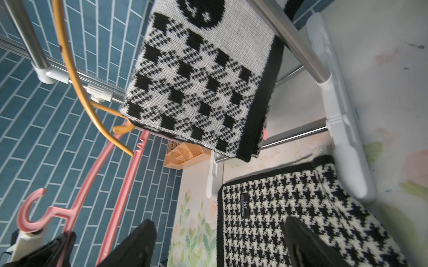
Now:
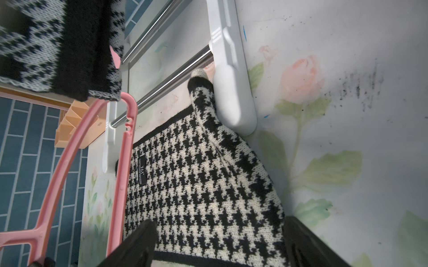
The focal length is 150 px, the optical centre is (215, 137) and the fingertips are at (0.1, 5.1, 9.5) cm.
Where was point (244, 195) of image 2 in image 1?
[372, 261]
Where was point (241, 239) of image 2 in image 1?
out of view
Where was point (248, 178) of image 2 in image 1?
[379, 248]
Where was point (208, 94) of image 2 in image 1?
[334, 168]
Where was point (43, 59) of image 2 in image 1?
[235, 139]
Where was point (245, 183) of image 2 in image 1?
[375, 251]
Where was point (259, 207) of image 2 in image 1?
out of view
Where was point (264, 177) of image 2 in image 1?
[398, 252]
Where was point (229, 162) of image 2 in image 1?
[355, 227]
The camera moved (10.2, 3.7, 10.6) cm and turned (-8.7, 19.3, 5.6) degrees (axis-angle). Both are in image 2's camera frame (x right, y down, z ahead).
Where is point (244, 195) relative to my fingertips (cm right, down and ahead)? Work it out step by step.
Same point in image 1: (372, 261)
Lens distortion: small
Without the rotation = (372, 261) rotated by (8.7, -19.3, -5.6) degrees = (290, 196)
Shift in x = 290 − 244 = 46 px
Pixels from centre = 290 − 215 = 75 px
Depth = (focal length × move right − pixels from centre × move ahead) / shift = (150 × 10.2 − 75 × 10.6) / 46 = (1530 − 795) / 46 = 735 / 46 = 16.0 cm
Right of the camera ≈ 3.1 cm
Down from the camera ≈ 5.8 cm
From the fingertips = (right, down, depth) − fingertips = (3.1, 5.8, 16.0) − (0.1, 5.1, 9.5) = (3.0, 0.7, 6.5) cm
Between the fingers? no
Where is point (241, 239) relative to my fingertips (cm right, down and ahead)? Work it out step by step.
Same point in image 1: out of view, so can't triangulate
Depth ≈ 16.3 cm
Right of the camera ≈ 2.8 cm
Down from the camera ≈ 10.3 cm
From the fingertips = (right, down, depth) − fingertips = (2.8, 10.3, 16.3) − (0.1, 5.1, 9.5) = (2.7, 5.2, 6.8) cm
Between the fingers? no
